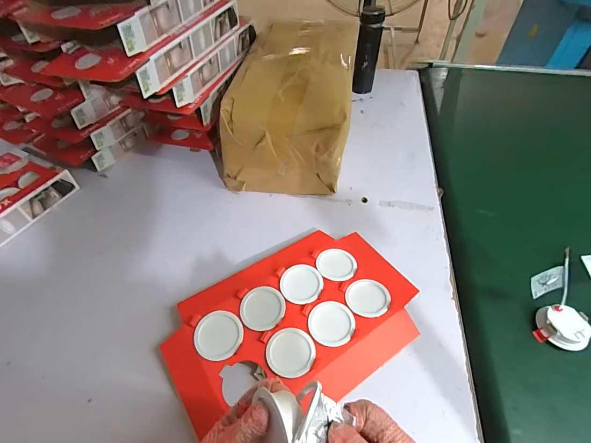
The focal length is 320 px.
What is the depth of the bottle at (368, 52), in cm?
95.5
